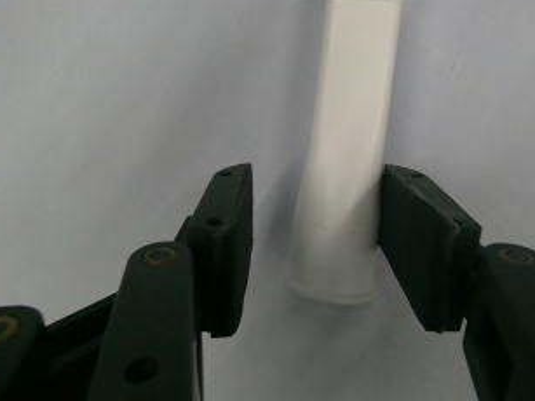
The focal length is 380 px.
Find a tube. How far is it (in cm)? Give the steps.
Position in the image: (351, 157)
Endpoints: (310, 137), (384, 145)
Apparent span = sqrt((384 - 310)^2 + (145 - 137)^2) = 74 px
True span ≈ 1.9 cm
Depth = focal length * true span / apparent span = 380 * 1.9 / 74 = 9.8 cm
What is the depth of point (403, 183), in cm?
8.6
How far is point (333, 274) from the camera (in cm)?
9.7
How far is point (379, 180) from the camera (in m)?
0.094
